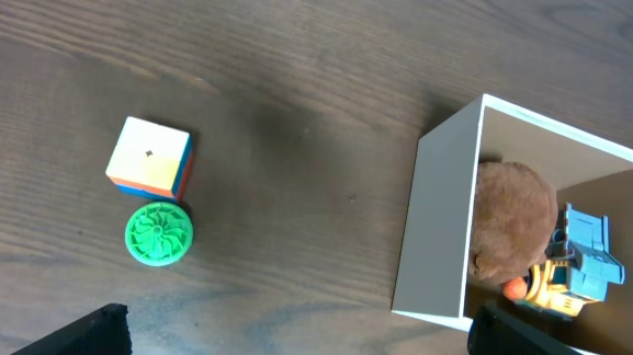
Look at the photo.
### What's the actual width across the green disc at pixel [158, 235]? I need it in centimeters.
5.1 cm

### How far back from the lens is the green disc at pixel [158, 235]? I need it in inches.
11.1 in

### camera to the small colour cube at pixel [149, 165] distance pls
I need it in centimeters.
27.1 cm

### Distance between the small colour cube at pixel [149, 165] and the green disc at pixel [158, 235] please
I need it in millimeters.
55 mm

